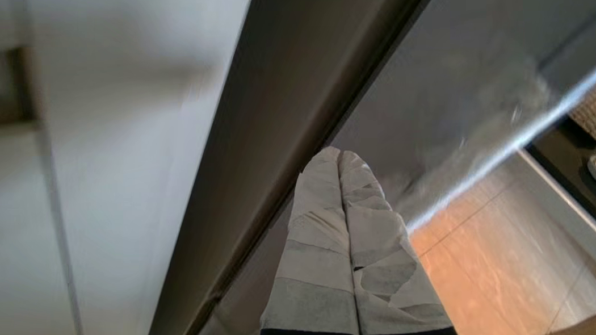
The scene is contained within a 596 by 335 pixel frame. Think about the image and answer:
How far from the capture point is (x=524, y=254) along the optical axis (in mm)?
1832

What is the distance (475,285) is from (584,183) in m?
1.020

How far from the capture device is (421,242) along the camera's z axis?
1.660 metres

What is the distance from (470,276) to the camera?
1.612 m

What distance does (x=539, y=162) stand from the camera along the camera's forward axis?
0.736 meters

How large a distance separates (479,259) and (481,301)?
8.72 inches

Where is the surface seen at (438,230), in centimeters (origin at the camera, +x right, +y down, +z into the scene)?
(66.2, 29.6, 174.0)

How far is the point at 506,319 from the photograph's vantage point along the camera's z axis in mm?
1520

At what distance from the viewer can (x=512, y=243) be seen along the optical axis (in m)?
1.853

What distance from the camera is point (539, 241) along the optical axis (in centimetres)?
194.4

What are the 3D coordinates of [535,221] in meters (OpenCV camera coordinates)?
(1.328, 0.300, 2.046)

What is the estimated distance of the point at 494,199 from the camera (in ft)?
6.742

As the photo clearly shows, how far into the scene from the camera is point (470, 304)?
151.3cm

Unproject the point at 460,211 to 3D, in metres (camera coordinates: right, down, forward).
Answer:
(0.831, 0.225, 1.888)

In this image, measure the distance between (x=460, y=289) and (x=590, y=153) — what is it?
0.934 metres

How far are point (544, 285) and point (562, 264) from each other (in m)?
0.247
